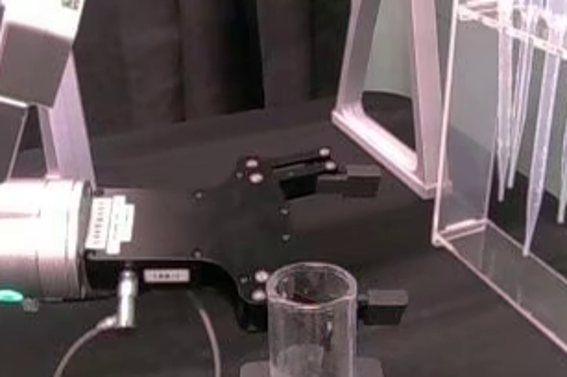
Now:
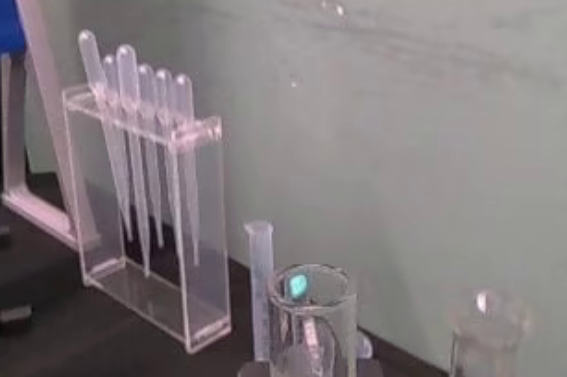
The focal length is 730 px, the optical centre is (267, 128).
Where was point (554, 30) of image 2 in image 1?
out of view
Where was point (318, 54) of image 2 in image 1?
out of view
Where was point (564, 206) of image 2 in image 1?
out of view
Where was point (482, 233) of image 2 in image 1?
out of view
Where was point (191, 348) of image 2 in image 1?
out of view
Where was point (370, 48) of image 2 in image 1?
out of view
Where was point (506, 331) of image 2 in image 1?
out of view
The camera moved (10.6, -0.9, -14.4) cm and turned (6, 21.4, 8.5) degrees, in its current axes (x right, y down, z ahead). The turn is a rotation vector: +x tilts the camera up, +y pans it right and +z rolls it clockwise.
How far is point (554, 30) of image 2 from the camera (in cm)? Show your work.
In image 1: out of view, so can't triangulate
Depth by eye ≈ 68.2 cm
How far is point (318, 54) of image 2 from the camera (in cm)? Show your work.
In image 1: out of view, so can't triangulate
Depth by eye ≈ 92.4 cm
